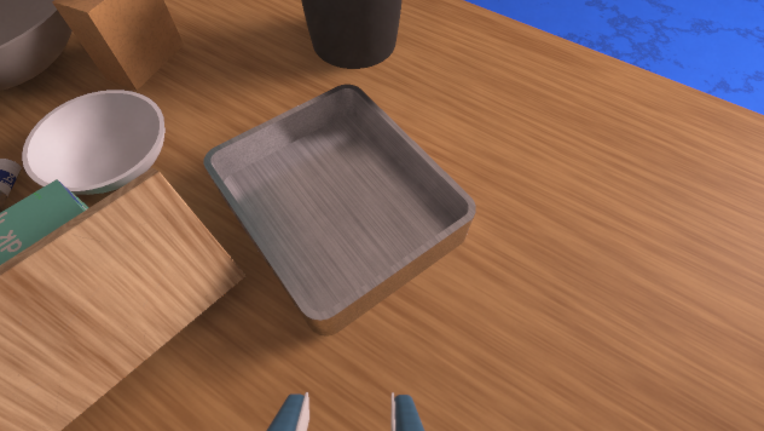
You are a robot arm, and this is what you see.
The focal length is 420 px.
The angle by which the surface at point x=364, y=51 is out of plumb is 5°.
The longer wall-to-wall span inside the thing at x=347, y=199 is 13 cm.
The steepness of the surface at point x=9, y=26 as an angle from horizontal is 10°.
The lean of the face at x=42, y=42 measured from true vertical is 25°.
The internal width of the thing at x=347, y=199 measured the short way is 11 cm.
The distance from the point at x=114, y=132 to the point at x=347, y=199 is 18 cm.
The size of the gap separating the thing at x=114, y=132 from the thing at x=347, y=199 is 4 cm.
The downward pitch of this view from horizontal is 59°.
